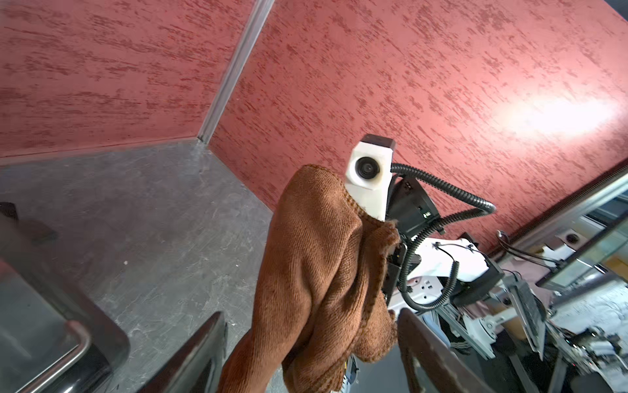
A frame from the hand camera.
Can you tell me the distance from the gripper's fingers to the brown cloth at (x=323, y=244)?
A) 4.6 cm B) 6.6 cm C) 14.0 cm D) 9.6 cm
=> A
